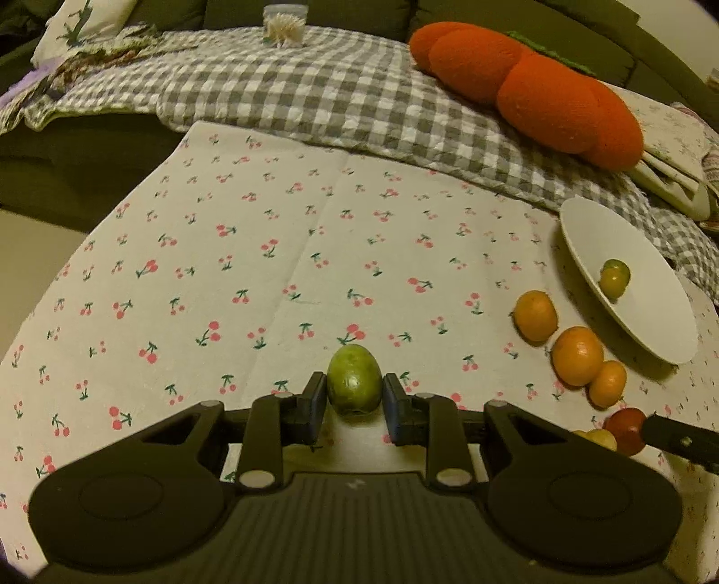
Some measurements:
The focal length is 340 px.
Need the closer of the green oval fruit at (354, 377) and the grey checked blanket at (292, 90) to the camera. green oval fruit
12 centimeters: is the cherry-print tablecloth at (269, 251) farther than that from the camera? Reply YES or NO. YES.
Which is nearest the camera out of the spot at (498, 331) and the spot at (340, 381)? spot at (340, 381)
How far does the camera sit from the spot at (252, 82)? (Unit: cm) 31.1
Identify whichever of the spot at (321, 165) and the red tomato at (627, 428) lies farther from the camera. spot at (321, 165)
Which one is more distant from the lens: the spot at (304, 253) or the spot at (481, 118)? spot at (481, 118)
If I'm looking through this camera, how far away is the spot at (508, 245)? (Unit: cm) 28.4
